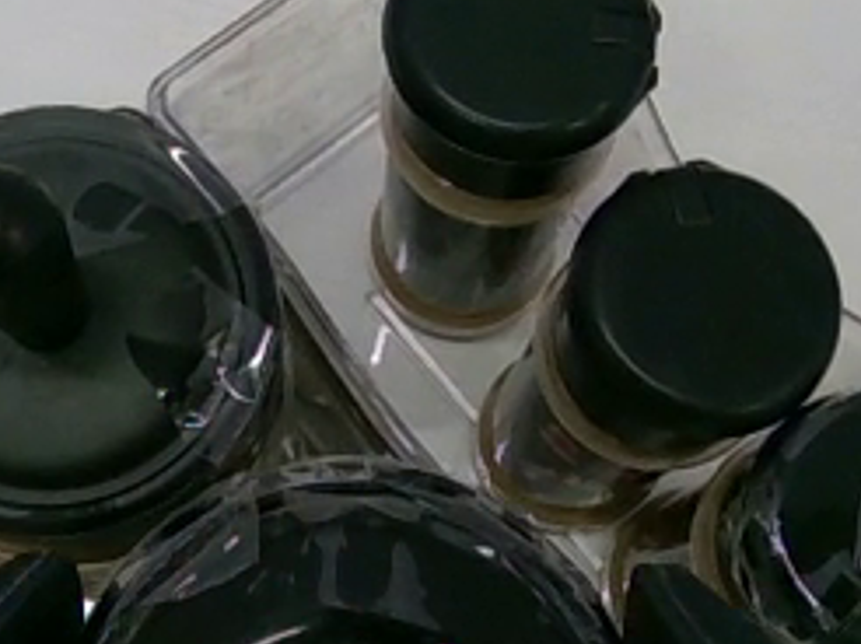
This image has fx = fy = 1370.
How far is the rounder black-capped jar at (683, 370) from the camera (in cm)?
19.6
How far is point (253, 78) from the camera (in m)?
0.258
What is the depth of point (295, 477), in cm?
13.2
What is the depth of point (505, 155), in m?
0.200
